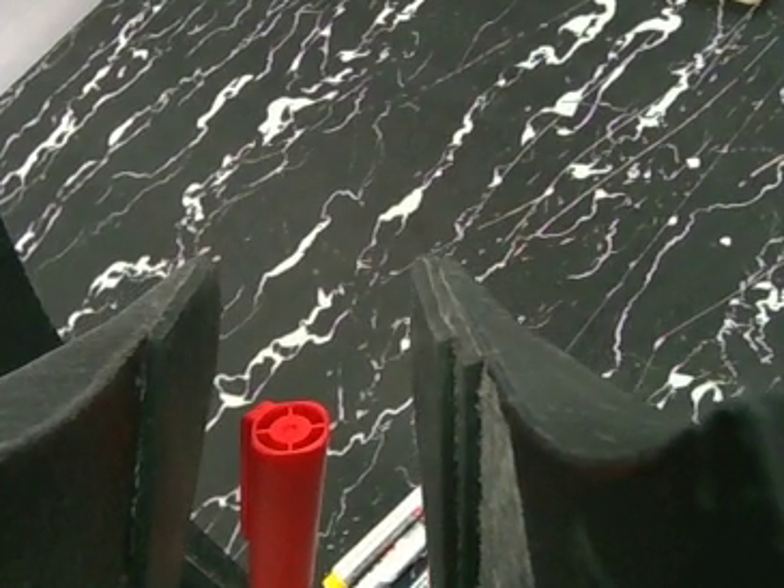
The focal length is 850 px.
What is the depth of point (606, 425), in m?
0.072
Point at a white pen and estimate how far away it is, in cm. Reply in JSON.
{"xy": [409, 550], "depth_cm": 36.1}
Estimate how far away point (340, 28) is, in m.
0.587
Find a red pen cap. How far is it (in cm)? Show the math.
Location: (284, 438)
Opposite edges: (242, 502), (319, 507)
Apparent size = sqrt((319 - 242)^2 + (507 - 502)^2) = 77 px
True size: about 1.2 cm
Distance from the camera = focal length * true size / apparent size = 850 * 1.2 / 77 = 13.2 cm
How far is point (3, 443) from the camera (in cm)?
6.6
